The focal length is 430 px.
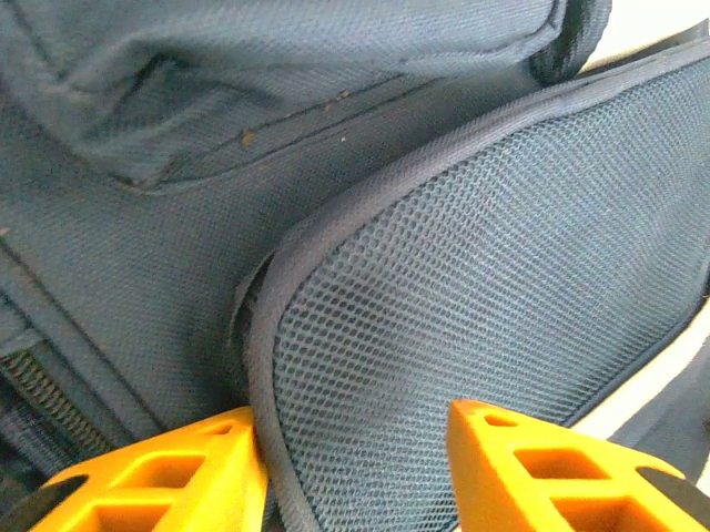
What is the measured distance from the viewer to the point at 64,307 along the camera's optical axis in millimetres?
75

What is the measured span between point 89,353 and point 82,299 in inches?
0.40

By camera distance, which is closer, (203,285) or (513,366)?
(203,285)

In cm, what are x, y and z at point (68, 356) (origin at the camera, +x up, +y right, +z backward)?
(-1.7, -5.0, -7.6)

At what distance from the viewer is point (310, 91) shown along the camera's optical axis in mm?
85

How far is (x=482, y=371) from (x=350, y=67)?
7.7 cm

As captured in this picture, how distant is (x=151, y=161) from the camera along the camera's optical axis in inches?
3.00

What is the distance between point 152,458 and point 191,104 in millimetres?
61

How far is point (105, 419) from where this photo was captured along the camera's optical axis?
0.082m

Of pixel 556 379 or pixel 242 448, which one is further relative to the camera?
pixel 556 379

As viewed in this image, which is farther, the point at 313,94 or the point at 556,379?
the point at 556,379

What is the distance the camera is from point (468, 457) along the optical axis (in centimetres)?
7.3

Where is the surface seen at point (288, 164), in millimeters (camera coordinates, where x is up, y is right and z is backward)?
(21, -13, -91)

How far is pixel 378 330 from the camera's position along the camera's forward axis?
8.6 cm

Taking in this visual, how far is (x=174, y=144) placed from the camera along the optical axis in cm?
7.7

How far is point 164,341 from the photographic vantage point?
0.082m

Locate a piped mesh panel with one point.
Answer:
(466,266)

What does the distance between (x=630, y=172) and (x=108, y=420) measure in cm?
15.0
